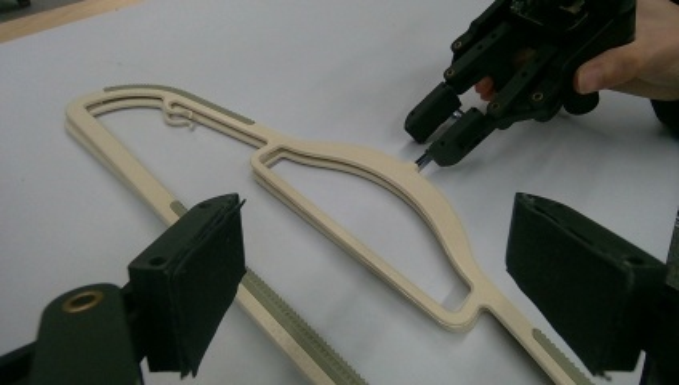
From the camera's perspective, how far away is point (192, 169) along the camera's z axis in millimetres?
223

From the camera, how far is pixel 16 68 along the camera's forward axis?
0.281m

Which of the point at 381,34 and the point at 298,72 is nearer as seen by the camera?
the point at 298,72

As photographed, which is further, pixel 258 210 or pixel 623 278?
pixel 258 210

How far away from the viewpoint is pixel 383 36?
1.148 ft

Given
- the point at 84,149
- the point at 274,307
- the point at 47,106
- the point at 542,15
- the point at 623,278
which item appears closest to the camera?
the point at 623,278

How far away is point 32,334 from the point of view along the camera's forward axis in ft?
0.503

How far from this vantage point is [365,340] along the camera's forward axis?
0.161 meters

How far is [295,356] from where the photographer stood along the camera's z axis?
0.150 meters

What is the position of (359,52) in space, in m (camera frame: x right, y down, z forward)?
(0.019, -0.133, 0.328)

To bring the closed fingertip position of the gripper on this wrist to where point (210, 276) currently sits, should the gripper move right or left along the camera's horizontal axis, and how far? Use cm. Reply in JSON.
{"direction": "left", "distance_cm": 3.8}

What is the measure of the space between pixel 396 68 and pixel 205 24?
0.196 meters

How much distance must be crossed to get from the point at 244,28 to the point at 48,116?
0.186 m

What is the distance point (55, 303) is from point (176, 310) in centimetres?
2.1

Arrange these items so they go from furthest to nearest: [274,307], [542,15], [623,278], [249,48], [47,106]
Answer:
[249,48]
[47,106]
[542,15]
[274,307]
[623,278]

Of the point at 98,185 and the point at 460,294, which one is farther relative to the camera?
the point at 98,185

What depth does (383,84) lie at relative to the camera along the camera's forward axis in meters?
0.296

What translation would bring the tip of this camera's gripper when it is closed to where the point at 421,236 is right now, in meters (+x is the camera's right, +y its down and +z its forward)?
(0.038, 0.018, 0.086)

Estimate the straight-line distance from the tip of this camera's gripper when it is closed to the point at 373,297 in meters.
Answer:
0.077

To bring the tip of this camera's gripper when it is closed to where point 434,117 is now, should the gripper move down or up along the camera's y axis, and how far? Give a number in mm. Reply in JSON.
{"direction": "up", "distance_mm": 59}

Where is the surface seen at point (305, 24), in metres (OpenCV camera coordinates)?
(-0.036, -0.173, 0.357)

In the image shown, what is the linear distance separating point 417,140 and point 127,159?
0.630ft

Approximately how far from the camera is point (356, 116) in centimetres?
26.6

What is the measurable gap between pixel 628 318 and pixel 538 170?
19.8 cm

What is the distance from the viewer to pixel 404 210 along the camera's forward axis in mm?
211

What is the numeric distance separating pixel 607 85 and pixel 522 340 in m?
0.145

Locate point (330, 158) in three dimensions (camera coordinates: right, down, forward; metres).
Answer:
(-0.006, -0.022, 0.225)
